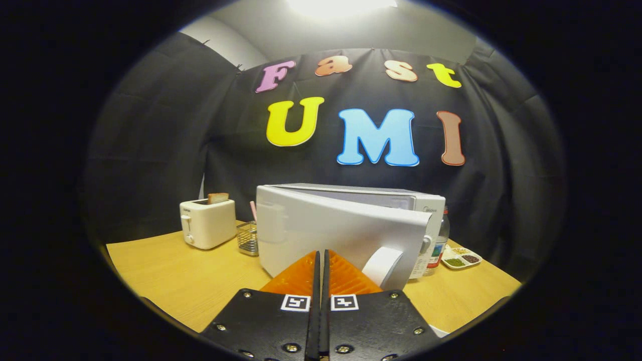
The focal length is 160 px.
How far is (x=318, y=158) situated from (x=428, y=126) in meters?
0.527

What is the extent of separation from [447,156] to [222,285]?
92.3 centimetres

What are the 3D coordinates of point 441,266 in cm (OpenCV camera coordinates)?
(34.6, 27.0, 33.7)

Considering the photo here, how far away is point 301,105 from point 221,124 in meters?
0.553

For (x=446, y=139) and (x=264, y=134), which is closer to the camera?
(x=446, y=139)

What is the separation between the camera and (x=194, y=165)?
0.765 m

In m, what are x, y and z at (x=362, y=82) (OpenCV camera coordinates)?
(0.190, -0.605, 0.653)

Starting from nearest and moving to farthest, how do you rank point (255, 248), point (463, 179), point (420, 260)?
point (420, 260) → point (255, 248) → point (463, 179)

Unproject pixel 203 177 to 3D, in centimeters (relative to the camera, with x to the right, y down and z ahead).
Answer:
(-77.1, -7.1, 83.7)

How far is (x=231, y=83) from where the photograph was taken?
85.1cm

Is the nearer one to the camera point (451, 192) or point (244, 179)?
point (451, 192)

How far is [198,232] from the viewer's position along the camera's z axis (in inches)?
14.18

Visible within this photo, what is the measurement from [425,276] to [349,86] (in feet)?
3.036

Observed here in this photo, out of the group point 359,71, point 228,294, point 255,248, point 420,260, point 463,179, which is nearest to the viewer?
point 228,294

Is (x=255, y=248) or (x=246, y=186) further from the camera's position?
(x=246, y=186)

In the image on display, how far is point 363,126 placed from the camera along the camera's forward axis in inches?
25.43

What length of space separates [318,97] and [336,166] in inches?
16.63

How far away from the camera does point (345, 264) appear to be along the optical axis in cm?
12.2

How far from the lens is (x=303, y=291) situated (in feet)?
0.271

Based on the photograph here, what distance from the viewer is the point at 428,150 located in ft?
1.930

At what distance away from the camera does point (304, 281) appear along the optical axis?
0.095 meters

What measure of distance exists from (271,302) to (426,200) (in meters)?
0.310

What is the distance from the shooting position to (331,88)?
0.691m
